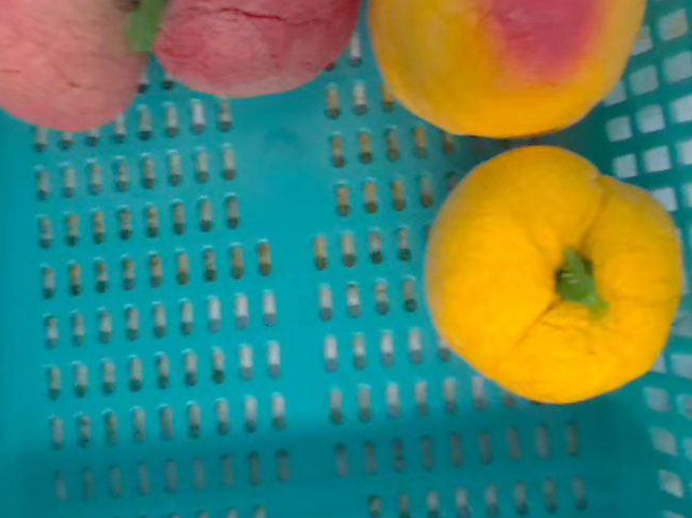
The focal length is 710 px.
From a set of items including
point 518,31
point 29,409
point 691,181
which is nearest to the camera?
point 518,31

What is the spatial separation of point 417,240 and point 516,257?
0.055 metres

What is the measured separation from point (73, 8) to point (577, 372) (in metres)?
0.152

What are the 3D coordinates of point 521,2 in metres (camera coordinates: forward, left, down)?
(0.167, -0.040, -0.057)

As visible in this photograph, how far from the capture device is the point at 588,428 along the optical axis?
239 mm

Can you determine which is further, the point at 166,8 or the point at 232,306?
the point at 232,306

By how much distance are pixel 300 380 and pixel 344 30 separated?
0.338 feet

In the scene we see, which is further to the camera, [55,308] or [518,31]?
[55,308]

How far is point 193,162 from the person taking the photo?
22.7 centimetres

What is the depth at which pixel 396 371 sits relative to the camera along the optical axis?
0.234 m

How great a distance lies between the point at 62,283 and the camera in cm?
22.3

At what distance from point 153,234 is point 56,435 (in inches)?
2.68

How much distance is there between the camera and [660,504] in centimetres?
23.0

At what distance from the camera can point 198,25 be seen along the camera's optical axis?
0.573 feet

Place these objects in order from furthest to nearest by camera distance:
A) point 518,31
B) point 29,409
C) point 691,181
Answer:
point 29,409, point 691,181, point 518,31

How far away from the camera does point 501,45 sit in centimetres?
17.1

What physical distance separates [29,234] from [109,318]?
1.45 inches

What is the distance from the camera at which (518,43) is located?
0.560 ft

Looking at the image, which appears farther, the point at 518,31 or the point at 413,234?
the point at 413,234

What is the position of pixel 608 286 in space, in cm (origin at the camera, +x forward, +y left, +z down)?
(18.2, -6.1, 0.5)

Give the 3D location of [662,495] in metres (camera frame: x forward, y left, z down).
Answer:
(0.229, -0.089, 0.062)

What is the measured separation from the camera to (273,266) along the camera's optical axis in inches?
9.02

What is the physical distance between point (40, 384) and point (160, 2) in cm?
12.3
